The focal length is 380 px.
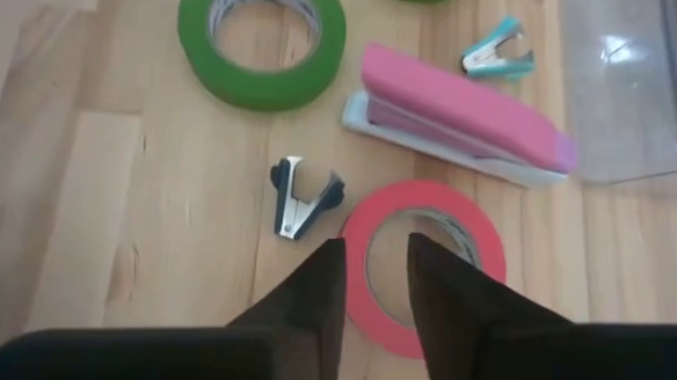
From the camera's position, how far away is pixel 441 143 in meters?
0.270

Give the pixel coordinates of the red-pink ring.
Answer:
[357, 267]

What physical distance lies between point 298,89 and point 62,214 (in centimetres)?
17.7

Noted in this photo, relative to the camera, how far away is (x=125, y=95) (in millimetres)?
268

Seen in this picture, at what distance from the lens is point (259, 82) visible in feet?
0.854

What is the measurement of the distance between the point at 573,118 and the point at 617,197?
0.075 meters

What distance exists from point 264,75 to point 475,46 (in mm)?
174

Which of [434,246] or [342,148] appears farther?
[342,148]

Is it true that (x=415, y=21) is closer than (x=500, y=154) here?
No

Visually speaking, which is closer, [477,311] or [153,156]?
[477,311]

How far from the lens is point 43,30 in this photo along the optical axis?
0.270 m

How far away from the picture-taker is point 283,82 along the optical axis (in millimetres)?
263

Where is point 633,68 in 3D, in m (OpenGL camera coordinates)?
(0.272, 0.111, -0.337)

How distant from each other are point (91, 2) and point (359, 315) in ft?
0.980

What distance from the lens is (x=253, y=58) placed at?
0.941 ft

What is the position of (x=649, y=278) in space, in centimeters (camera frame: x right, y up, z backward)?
(25.2, -7.2, -29.8)

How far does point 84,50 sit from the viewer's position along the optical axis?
0.888ft

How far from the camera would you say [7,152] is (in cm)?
25.0
